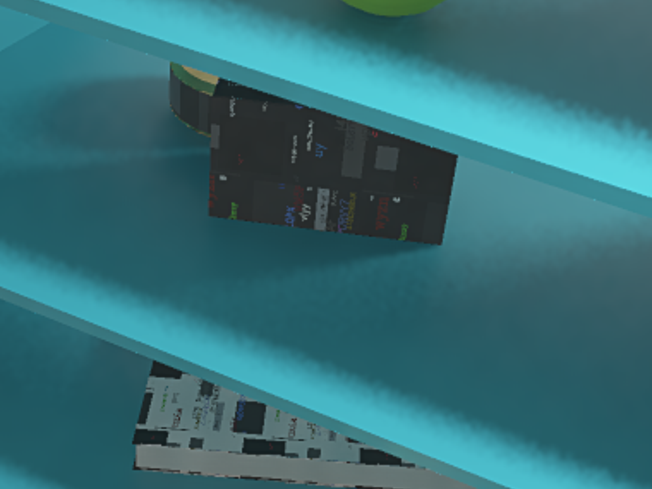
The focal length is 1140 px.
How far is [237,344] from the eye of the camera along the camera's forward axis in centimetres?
52.5

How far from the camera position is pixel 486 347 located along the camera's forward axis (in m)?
0.537

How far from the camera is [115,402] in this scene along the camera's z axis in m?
0.702

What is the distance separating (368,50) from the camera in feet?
1.429

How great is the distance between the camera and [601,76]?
43.7 centimetres

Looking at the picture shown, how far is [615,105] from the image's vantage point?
0.419m

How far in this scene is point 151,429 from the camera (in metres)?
0.656

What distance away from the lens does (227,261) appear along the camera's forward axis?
22.57 inches
